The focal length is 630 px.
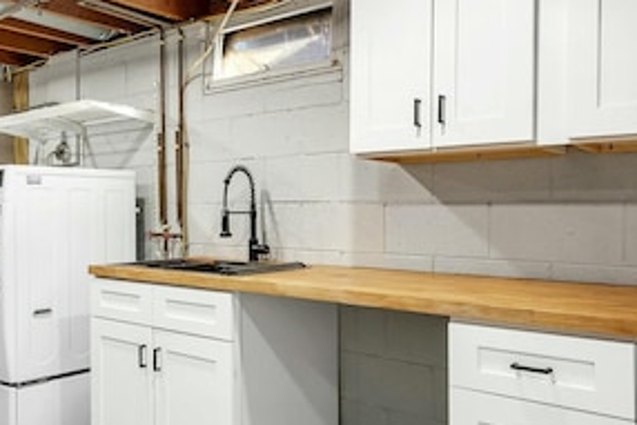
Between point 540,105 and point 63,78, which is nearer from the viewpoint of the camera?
point 540,105

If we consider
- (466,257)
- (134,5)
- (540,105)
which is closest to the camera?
(540,105)

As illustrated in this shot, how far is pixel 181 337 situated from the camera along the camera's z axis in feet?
7.96

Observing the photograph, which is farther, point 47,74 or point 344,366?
point 47,74

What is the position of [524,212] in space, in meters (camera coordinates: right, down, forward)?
(0.75, 0.01, 2.43)

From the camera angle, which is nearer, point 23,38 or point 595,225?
point 595,225

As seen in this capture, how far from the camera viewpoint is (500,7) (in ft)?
6.88

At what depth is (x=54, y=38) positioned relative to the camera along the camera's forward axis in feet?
12.7

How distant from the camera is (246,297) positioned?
234 centimetres

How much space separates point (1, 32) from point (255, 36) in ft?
5.75

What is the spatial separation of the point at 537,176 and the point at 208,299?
1.30 meters

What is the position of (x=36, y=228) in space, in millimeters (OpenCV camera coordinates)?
(-1430, 80, 3039)

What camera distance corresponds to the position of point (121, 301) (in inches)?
105

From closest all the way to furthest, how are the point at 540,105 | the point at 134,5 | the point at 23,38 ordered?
1. the point at 540,105
2. the point at 134,5
3. the point at 23,38

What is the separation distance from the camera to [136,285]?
2.59m

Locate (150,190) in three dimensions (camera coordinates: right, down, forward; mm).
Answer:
(-1035, -131, 3734)

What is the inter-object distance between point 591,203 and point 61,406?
2.64 meters

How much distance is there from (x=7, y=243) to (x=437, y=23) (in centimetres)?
219

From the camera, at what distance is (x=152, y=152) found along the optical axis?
12.2ft

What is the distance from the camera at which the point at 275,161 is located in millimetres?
3122

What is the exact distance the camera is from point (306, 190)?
302cm

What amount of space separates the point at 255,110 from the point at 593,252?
1.70 m

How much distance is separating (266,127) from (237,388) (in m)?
1.38
